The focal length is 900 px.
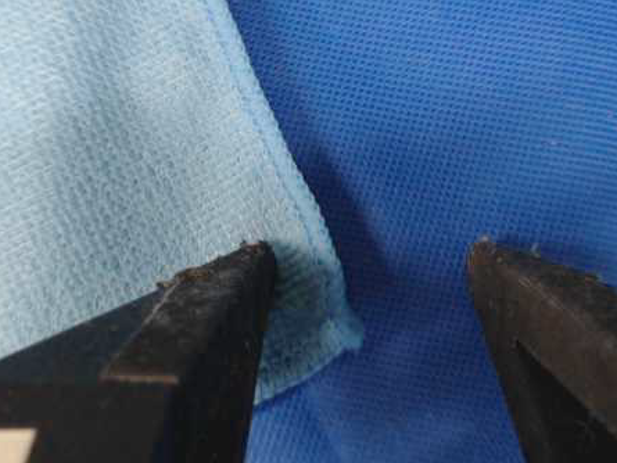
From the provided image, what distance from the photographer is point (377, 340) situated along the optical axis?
0.549 feet

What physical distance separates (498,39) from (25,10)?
91 mm

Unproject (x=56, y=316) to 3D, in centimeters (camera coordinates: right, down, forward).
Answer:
(-4.9, 1.7, 17.6)

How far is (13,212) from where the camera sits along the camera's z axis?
167mm

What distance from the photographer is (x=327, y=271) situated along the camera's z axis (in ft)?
0.564

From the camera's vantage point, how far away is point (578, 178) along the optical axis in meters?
0.171

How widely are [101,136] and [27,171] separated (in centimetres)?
1.5

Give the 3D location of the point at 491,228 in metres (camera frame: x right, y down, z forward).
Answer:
(0.035, -0.001, 0.170)

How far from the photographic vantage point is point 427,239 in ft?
0.558

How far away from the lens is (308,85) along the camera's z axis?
174mm

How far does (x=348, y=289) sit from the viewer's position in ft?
0.553

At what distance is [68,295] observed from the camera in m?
0.175

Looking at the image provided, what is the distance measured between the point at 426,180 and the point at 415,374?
0.120 ft

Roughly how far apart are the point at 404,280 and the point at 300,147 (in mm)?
32

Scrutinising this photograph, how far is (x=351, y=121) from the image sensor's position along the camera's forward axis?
0.173 meters

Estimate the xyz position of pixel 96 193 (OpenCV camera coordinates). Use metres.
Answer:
(-0.039, -0.007, 0.168)
